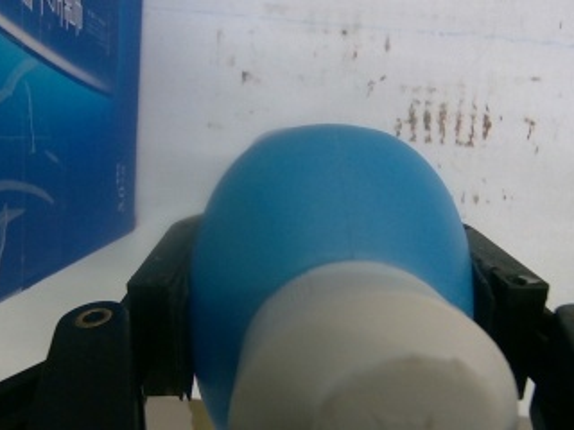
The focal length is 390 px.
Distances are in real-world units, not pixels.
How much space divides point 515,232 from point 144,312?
1.021 ft

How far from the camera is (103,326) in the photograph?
0.217 feet

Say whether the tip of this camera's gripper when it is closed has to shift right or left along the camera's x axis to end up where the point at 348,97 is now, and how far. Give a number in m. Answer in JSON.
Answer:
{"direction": "right", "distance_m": 0.037}

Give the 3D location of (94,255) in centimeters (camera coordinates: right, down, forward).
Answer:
(-14.8, 3.1, 29.4)

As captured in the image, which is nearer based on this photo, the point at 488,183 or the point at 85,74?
the point at 85,74

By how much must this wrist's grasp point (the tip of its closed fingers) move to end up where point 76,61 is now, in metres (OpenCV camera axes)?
(-0.109, -0.081, 0.070)

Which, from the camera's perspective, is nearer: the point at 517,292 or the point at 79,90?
the point at 517,292

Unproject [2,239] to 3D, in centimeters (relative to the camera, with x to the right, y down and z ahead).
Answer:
(-10.8, 0.9, 14.5)

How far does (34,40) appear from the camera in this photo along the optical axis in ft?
0.49

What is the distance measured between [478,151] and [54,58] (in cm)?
27.7

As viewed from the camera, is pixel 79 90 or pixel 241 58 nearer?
pixel 79 90

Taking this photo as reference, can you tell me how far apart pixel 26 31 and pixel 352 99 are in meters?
0.20

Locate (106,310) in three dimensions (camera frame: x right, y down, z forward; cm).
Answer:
(-3.3, 1.8, 7.1)

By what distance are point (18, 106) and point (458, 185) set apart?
0.914 ft

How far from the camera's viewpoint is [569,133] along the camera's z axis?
11.61 inches

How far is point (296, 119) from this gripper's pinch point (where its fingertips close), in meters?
0.19

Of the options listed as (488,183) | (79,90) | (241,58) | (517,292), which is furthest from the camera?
(488,183)

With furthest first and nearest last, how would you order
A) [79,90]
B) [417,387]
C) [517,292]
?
[79,90], [517,292], [417,387]

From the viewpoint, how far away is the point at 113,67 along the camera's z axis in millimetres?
227

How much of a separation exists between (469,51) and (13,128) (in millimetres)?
284

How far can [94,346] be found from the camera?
6.2cm

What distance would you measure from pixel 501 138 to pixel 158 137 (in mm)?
254

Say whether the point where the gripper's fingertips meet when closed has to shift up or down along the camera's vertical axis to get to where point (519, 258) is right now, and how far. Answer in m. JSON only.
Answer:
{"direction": "down", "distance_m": 0.027}

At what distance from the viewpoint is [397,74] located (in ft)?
0.92

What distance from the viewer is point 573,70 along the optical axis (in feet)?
0.94

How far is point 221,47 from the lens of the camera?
10.73 inches

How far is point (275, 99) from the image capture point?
11.04 inches
